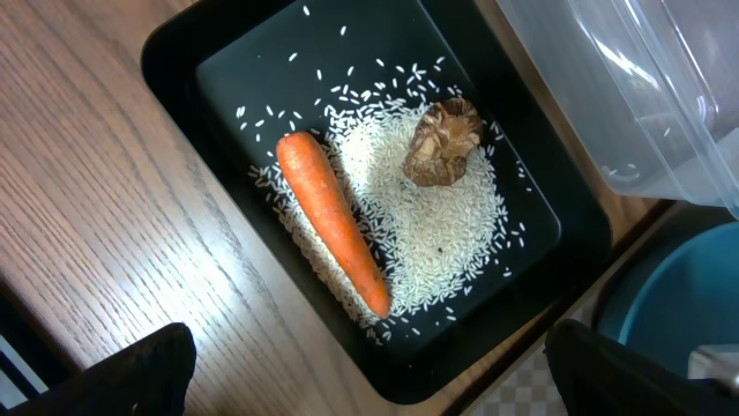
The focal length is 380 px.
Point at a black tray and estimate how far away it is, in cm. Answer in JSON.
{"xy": [216, 67], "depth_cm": 24.6}
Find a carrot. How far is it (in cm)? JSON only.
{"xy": [304, 162], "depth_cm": 22.7}
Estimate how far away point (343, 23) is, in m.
0.254
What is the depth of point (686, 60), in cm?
28.3
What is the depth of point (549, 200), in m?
0.277
